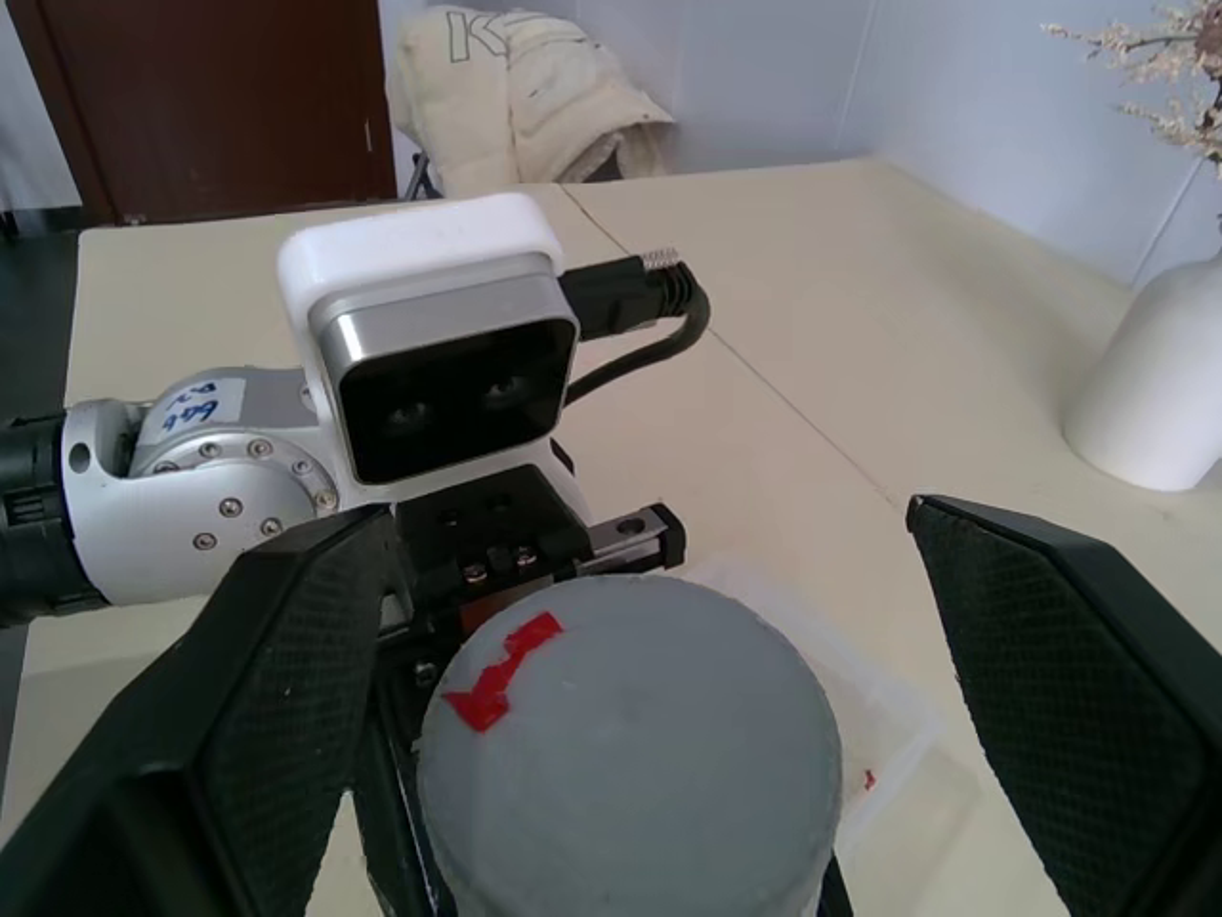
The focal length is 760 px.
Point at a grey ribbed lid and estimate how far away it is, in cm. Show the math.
Position in the image: (655, 778)
Edge pixels: (422, 746), (839, 746)
Apparent span = 839 − 422 = 417 px
Real span ≈ 4.3 cm
Depth = focal length × real span ÷ apparent span = 760 × 4.3 ÷ 417 = 7.8 cm
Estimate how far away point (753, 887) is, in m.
0.064
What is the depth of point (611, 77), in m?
1.130
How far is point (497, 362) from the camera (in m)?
0.128
